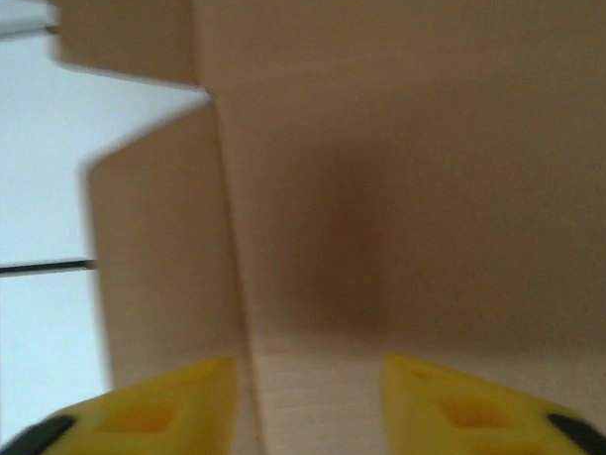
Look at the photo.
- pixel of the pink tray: can't see any pink tray
